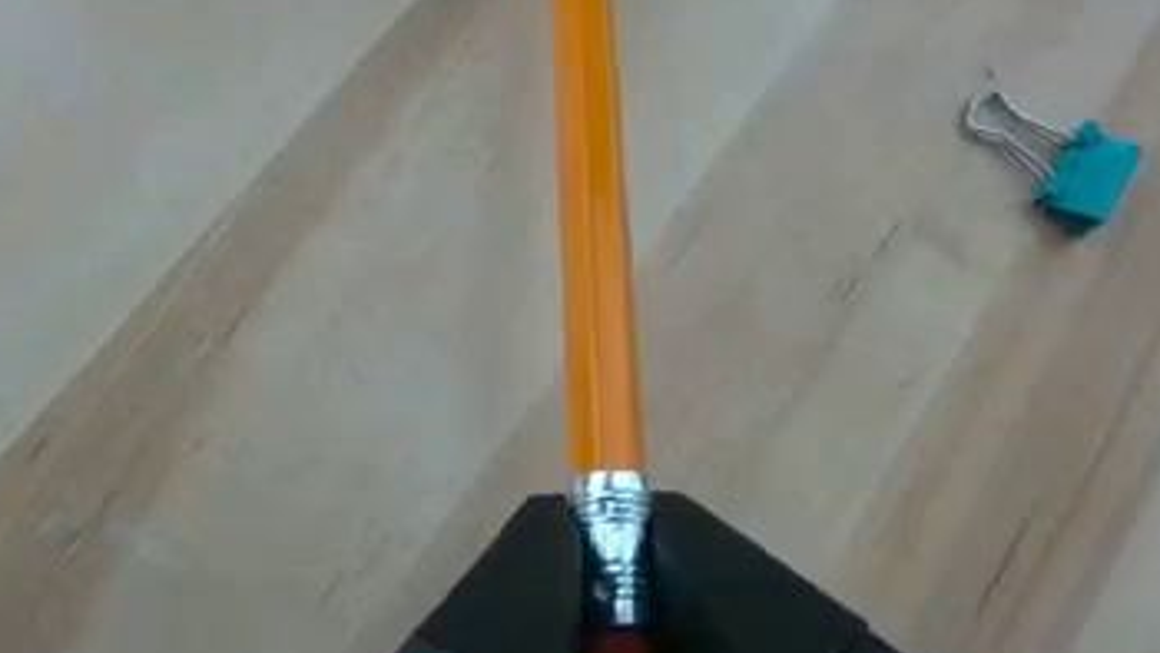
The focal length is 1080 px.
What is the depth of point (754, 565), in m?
0.088
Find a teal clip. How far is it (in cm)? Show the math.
Pixel: (1085, 164)
Edge pixels: (965, 114), (1120, 198)
Size in pixels = sqrt((1120 - 965)^2 + (198 - 114)^2) = 176 px
Real size ≈ 2.5 cm
Distance = focal length * real size / size in pixels = 1080 * 2.5 / 176 = 15.3 cm
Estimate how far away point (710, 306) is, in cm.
14.5
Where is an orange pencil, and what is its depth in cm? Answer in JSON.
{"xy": [608, 449], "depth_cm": 10.5}
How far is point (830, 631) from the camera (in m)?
0.075
